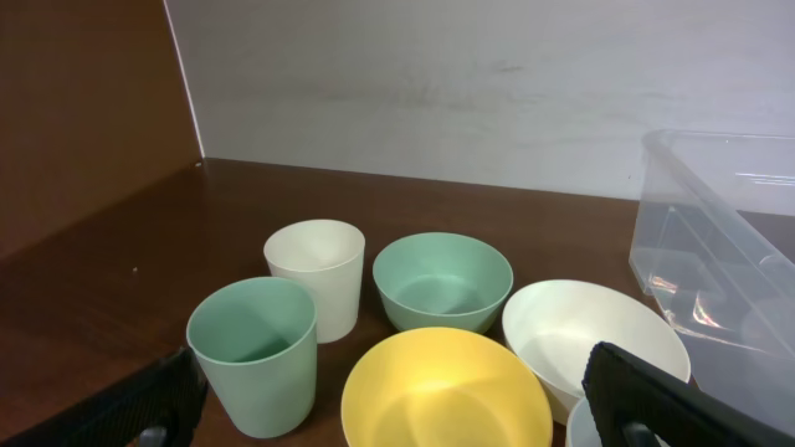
Horizontal move in the image needed to bring the white bowl at pixel (564, 314) to the yellow bowl at pixel (442, 391): left.
The horizontal direction the white bowl at pixel (564, 314) must move in the image to reach the teal bowl at pixel (442, 273) is left.
For the teal bowl at pixel (442, 273) versus the yellow bowl at pixel (442, 391) in the camera frame, the vertical direction is up.
Looking at the image, the white bowl at pixel (564, 314) is positioned relative to the yellow bowl at pixel (442, 391) in this vertical direction: up.
